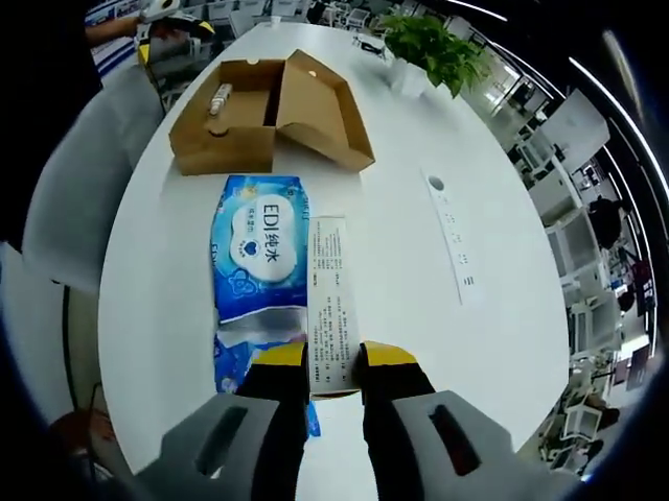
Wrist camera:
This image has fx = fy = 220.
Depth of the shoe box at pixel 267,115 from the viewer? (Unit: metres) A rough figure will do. 0.38 m
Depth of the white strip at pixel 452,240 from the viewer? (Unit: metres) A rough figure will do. 0.36 m
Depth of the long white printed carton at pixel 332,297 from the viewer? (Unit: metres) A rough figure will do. 0.12 m
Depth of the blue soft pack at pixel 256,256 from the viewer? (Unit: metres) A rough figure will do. 0.23 m
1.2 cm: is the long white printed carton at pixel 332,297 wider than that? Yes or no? yes
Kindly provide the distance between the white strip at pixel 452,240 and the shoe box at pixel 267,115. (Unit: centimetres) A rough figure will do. 44 cm
